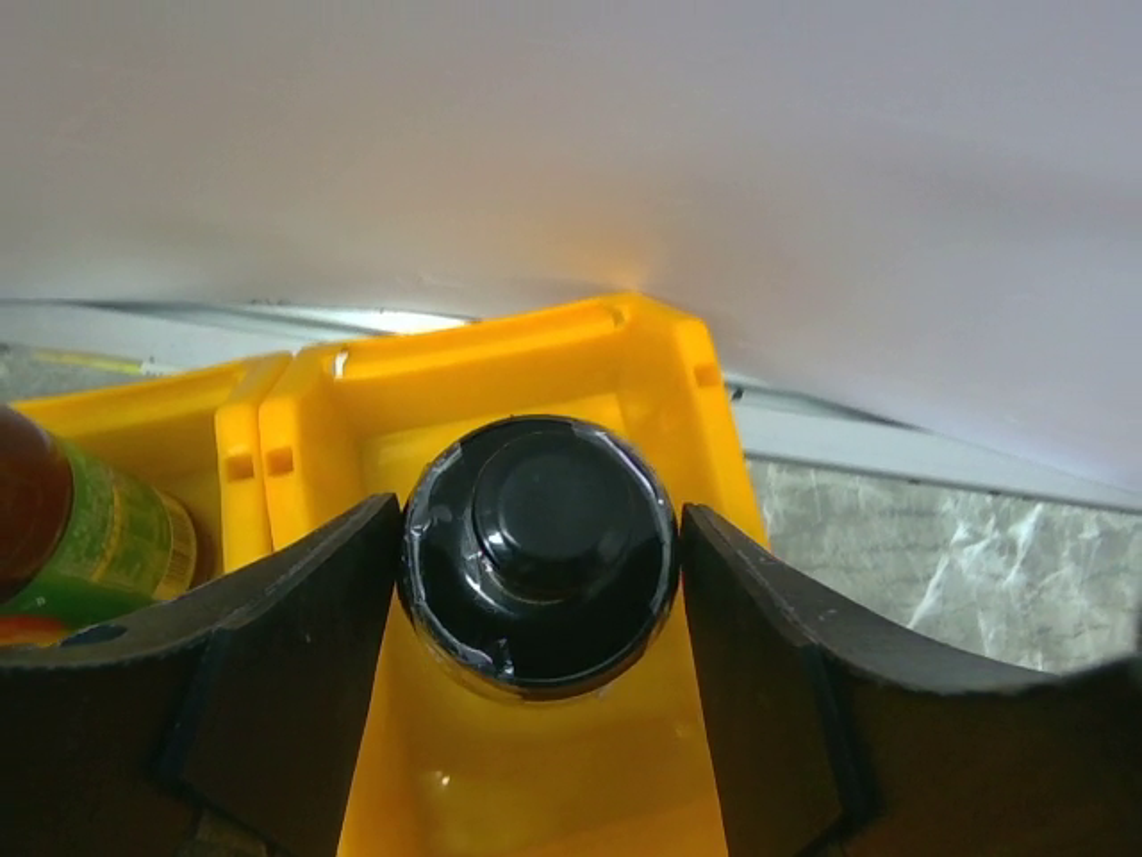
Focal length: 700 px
Width-wise, the black-capped jar comes in at 0.05 meters.
